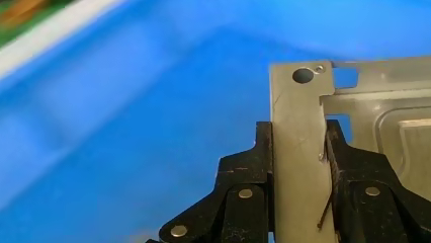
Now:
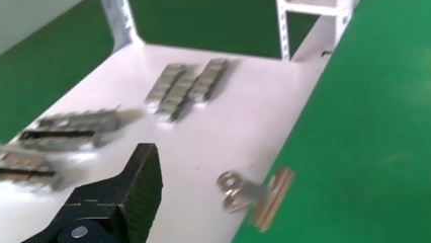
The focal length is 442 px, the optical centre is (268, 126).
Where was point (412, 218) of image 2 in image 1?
out of view
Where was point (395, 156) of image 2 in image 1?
out of view
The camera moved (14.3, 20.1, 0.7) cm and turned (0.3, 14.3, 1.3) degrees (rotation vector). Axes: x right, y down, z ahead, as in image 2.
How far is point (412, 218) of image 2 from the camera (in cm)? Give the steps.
Same point in image 1: out of view, so can't triangulate
Depth by eye ≈ 38.5 cm
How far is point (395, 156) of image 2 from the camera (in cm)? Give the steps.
Same point in image 1: out of view, so can't triangulate
Depth by eye ≈ 44.0 cm
